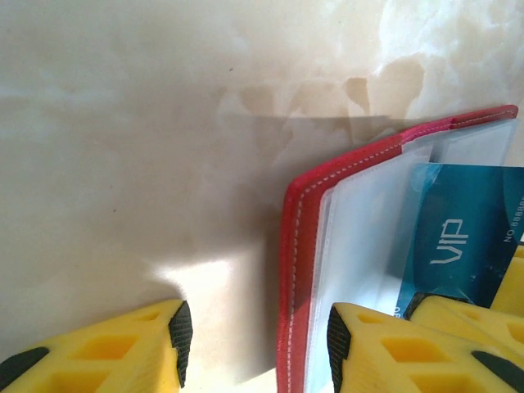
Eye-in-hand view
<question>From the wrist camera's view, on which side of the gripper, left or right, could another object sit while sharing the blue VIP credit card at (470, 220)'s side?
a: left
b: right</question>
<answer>b</answer>
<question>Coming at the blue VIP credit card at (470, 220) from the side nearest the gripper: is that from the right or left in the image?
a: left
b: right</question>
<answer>a</answer>
